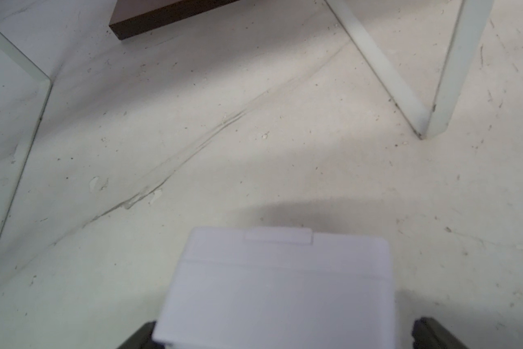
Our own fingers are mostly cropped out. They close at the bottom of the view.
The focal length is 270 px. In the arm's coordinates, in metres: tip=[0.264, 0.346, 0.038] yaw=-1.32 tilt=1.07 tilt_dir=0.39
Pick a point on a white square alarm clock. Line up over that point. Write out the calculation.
White square alarm clock: pixel (280, 303)
Spot straight below the gripper: (288, 334)
Error right in the image ~ 0.006 m, ignoring height (the point only appears left of the landing spot because of the viewpoint)
Error up in the image ~ 0.003 m
Image right, in the arm's axes = (cos(yaw), sin(yaw)) = (cos(-1.32), sin(-1.32)) = (0.248, -0.969)
Image up, in the arm's axes = (-sin(yaw), cos(yaw)) = (0.969, 0.248)
Move = error right * image right + error up * image up = 0.006 * (0.248, -0.969) + 0.003 * (0.969, 0.248) = (0.004, -0.005) m
New position = tip + move = (0.264, 0.346) + (0.004, -0.005) = (0.268, 0.341) m
Distance to move = sqrt(0.004**2 + (-0.005)**2) = 0.006 m
Already lined up (within 0.02 m)? 0.006 < 0.02, so yes
